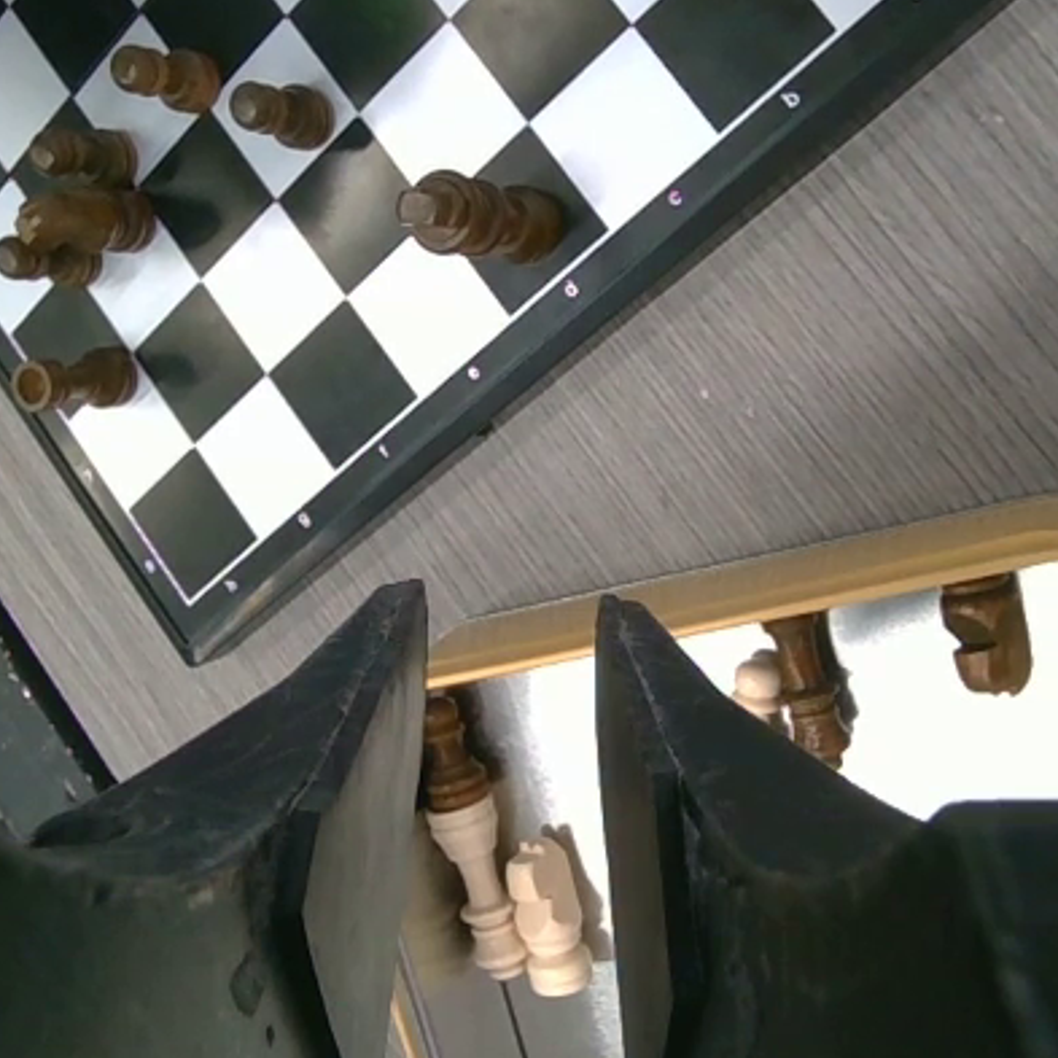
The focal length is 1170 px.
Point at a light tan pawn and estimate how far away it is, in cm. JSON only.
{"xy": [539, 873], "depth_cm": 29.6}
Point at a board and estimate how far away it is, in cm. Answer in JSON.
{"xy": [593, 20], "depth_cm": 25.9}
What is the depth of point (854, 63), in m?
0.241
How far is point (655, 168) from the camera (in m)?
0.259
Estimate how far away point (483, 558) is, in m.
0.309
